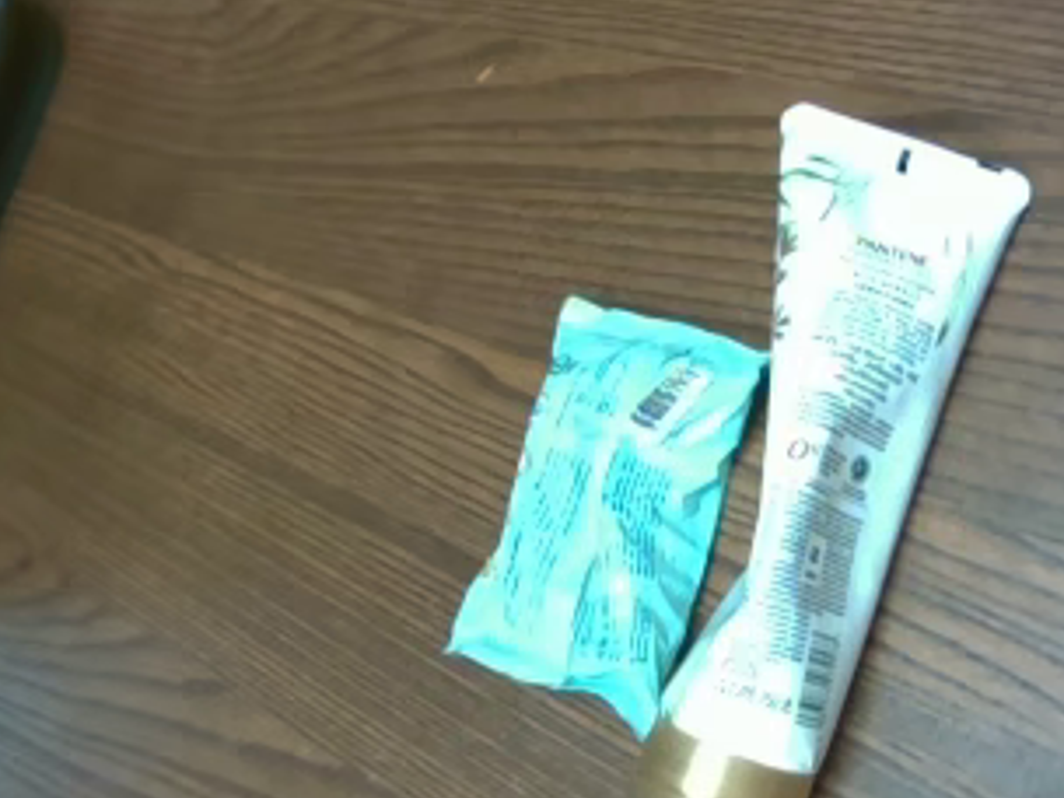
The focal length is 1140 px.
Q1. Laying a cloth over one half of the frame, right or left, which half leaves the white tube covered?
A1. right

Q2. Which half of the frame is the worse place to drop a tool that must not touch the white tube, right or left?
A2. right

